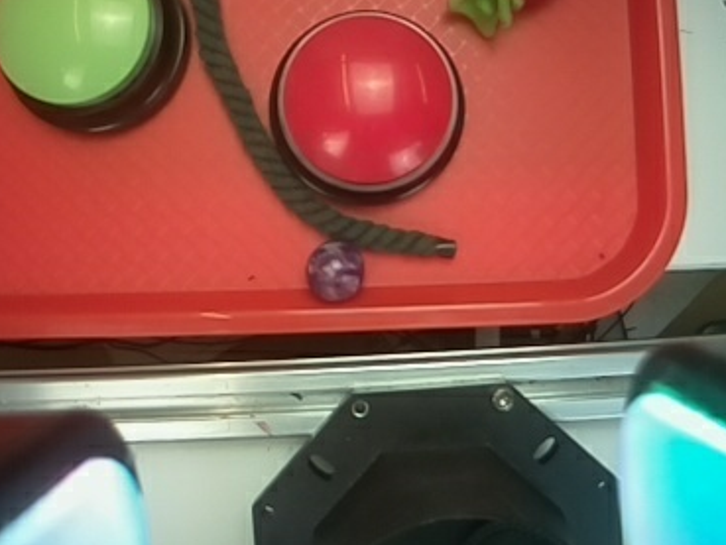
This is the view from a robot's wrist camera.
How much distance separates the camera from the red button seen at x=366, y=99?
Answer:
26.3 cm
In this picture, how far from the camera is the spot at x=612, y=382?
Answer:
29.4 cm
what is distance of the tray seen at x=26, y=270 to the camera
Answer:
29.8 cm
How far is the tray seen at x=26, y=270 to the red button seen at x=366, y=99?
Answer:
17.4 cm
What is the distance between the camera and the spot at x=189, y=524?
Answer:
29.9 cm
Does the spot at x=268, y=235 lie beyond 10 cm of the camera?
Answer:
yep
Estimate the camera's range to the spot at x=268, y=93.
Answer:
29.6 cm
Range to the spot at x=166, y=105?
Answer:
29.6 cm
